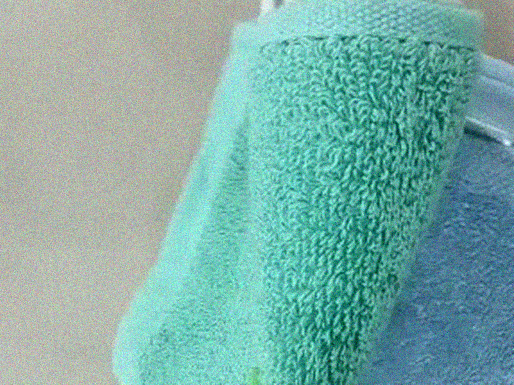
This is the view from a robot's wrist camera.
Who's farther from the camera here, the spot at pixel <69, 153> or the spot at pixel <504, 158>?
The spot at pixel <69, 153>

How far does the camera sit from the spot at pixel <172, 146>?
31.6cm

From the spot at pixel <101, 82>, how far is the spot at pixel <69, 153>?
4.6cm

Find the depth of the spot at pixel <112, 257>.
34.5cm

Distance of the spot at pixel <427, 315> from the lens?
23.9cm

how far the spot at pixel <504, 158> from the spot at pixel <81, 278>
24.3cm

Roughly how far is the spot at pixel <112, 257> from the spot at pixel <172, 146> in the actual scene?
7.4cm

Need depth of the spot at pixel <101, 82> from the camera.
33.4cm

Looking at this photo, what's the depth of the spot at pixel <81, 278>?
36.0cm

